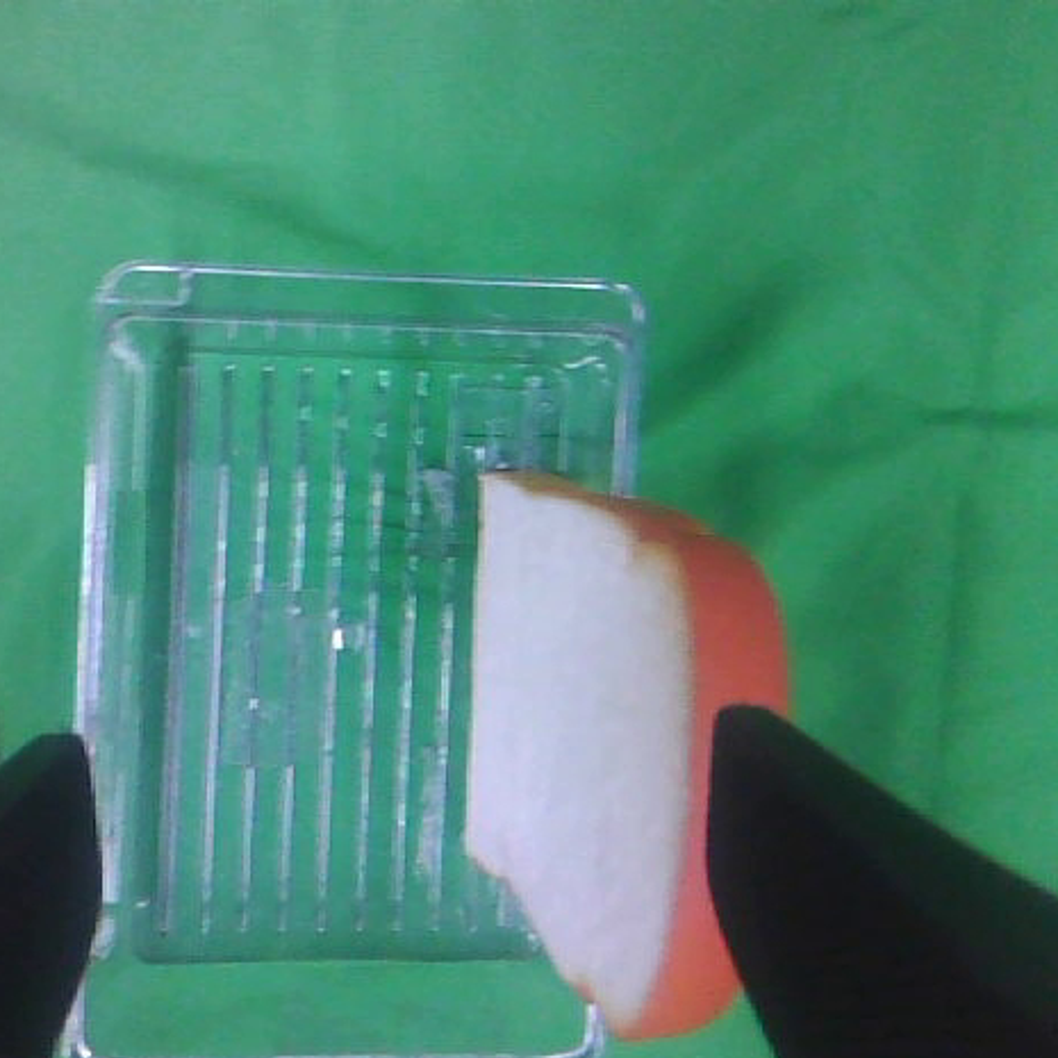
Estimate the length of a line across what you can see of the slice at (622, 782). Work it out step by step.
Actual size ≈ 10.3 cm
Edges: (609, 1021), (639, 501)
Apparent size = √((639 − 609)² + (1021 − 501)²) = 521 px
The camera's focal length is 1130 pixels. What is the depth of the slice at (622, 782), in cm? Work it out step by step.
Distance = focal length × actual size / apparent size = 1130 × 10.3 / 521 = 22.3 cm
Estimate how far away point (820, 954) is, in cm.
9.6
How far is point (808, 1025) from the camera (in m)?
0.099
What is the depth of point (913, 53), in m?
0.341
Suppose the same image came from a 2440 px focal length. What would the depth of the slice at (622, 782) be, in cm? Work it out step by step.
Distance = focal length × actual size / apparent size = 2440 × 10.3 / 521 = 48.2 cm
